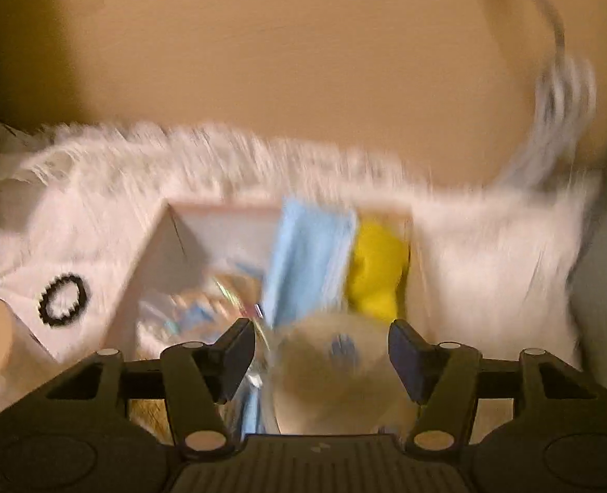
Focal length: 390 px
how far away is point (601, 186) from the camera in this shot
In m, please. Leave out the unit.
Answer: 0.241
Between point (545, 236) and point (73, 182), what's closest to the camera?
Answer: point (545, 236)
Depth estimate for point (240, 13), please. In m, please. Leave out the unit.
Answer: 0.257
